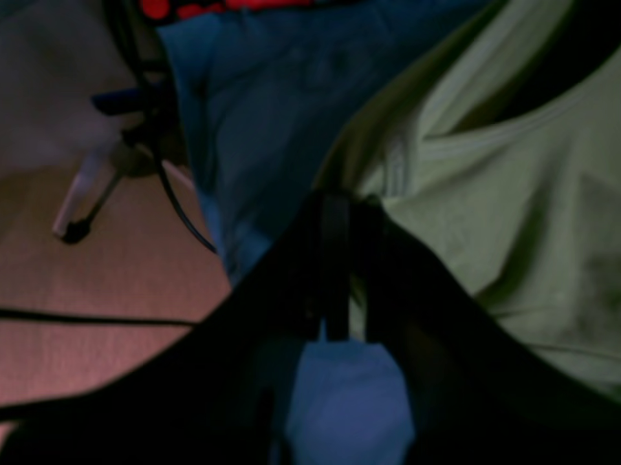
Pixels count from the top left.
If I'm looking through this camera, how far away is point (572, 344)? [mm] 176 millimetres
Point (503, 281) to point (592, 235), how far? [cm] 6.3 centimetres
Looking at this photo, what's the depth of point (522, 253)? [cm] 17.9 centimetres
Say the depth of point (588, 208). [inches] 7.3 inches
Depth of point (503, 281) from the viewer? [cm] 17.8 centimetres
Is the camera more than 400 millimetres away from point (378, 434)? no
